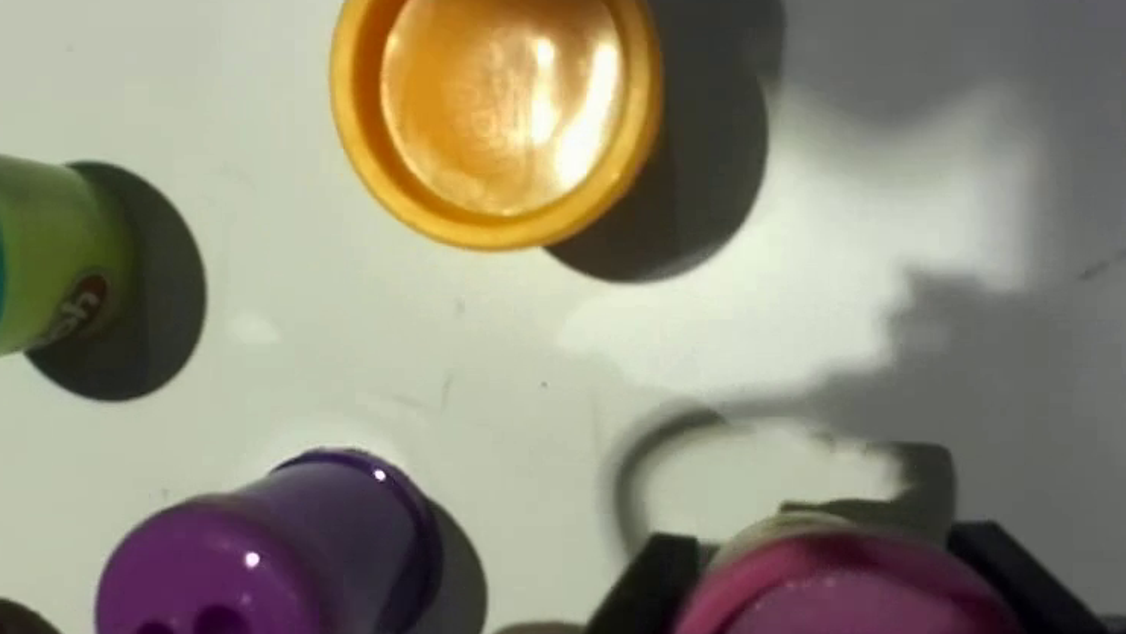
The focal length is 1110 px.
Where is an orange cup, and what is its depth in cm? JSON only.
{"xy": [493, 66], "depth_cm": 16.9}
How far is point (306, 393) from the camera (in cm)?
24.1
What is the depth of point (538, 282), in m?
0.225
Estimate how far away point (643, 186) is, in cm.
21.7
